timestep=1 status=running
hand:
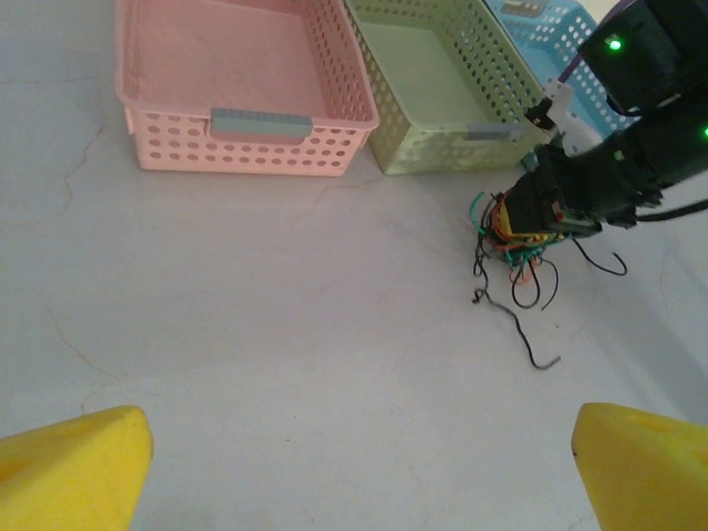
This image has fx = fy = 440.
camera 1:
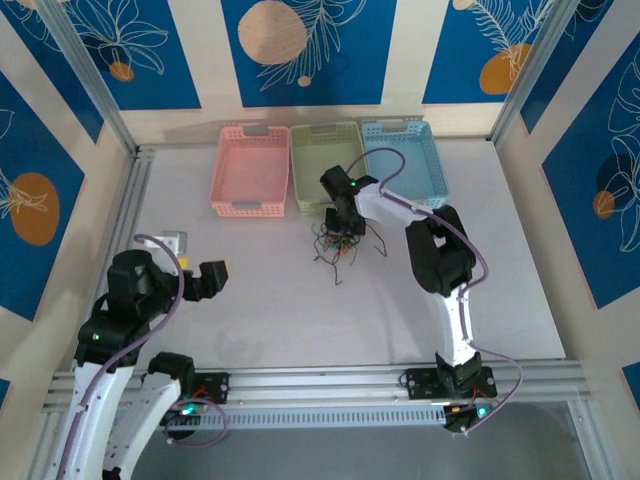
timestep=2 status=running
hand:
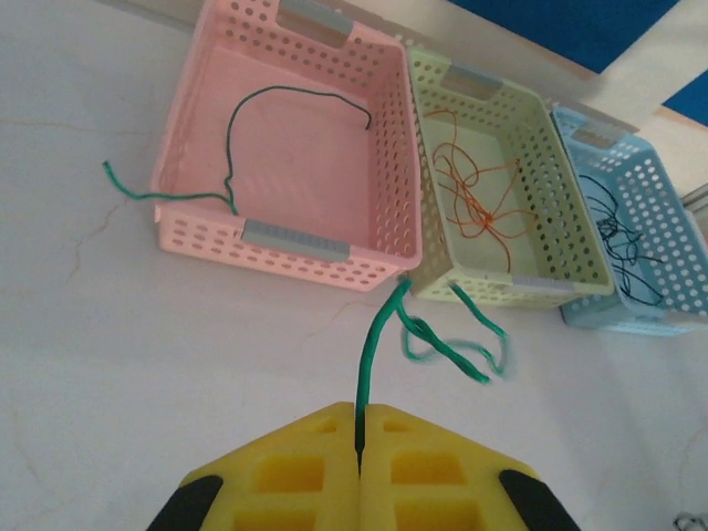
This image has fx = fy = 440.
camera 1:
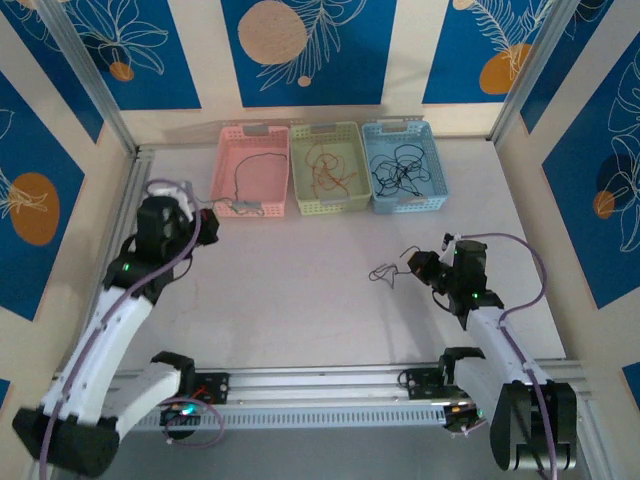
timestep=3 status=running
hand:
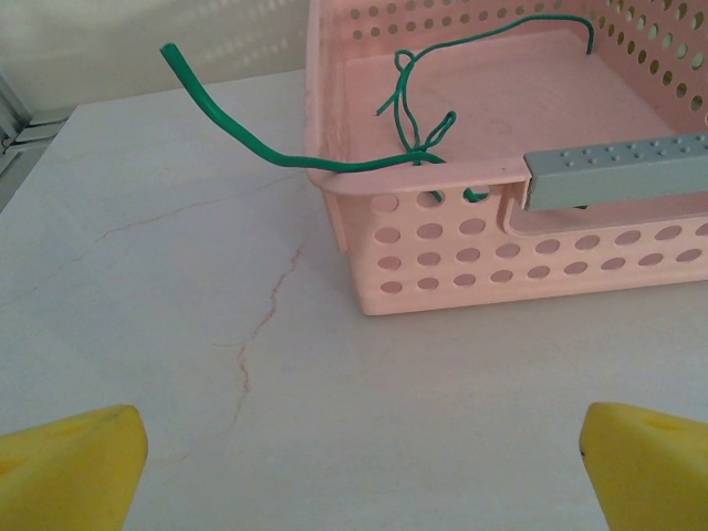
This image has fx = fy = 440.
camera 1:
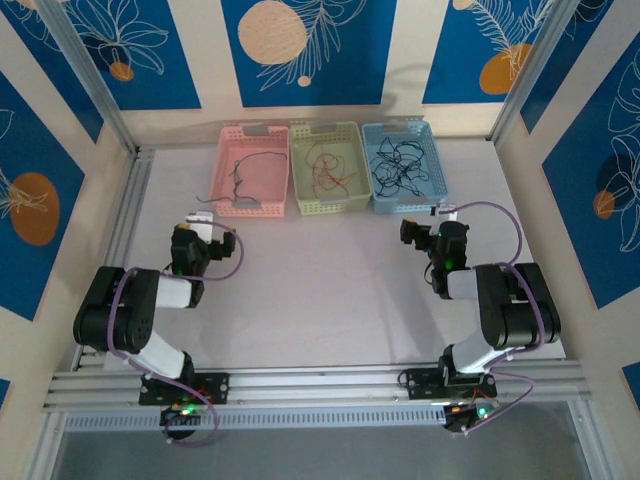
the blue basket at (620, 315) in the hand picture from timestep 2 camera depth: 18.7 inches
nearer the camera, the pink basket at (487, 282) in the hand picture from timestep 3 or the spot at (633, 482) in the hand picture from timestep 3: The spot at (633, 482) in the hand picture from timestep 3
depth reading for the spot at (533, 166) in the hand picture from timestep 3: 4.8 inches
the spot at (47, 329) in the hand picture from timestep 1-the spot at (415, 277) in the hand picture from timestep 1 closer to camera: The spot at (47, 329) in the hand picture from timestep 1
